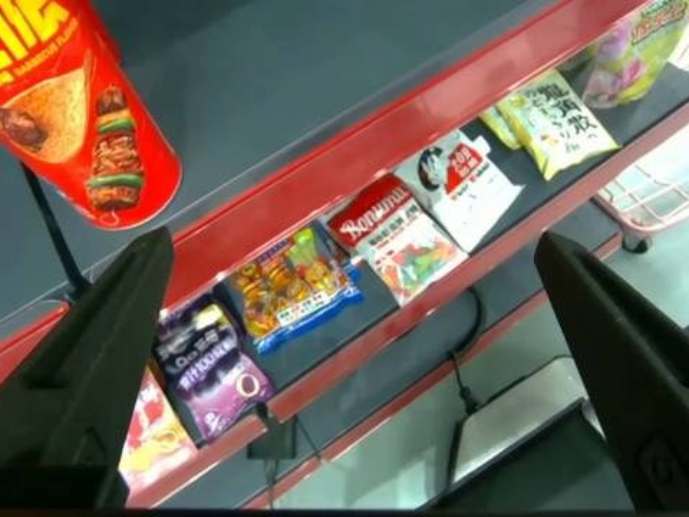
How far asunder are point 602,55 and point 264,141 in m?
0.65

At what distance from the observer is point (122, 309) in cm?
9.4

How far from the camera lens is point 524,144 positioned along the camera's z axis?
73.4cm

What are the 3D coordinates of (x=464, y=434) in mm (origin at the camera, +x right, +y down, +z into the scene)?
(217, 320, 860)

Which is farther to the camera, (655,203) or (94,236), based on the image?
(655,203)

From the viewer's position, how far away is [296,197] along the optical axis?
11.17 inches

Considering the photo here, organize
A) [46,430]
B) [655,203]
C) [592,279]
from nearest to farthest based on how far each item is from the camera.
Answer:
[46,430], [592,279], [655,203]

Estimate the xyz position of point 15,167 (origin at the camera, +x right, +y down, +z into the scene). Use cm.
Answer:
(-21.6, -6.0, 29.5)

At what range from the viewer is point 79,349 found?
8.3cm

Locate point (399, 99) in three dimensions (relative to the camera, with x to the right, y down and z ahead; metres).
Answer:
(0.033, -0.098, 0.292)

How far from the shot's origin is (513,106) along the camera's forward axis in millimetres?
746

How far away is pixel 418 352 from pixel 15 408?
1.00 meters

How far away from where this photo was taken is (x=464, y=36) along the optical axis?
1.024 feet

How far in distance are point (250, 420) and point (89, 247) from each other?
0.41 m

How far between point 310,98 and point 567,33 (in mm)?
185

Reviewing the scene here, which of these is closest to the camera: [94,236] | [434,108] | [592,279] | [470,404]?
[592,279]

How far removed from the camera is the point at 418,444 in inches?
39.45

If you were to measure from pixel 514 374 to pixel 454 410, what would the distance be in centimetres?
16.2

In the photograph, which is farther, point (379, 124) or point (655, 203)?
point (655, 203)

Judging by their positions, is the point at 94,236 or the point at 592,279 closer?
the point at 592,279

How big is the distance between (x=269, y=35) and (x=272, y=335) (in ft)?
1.28

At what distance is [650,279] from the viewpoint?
1.19 metres

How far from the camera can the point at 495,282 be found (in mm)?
1097
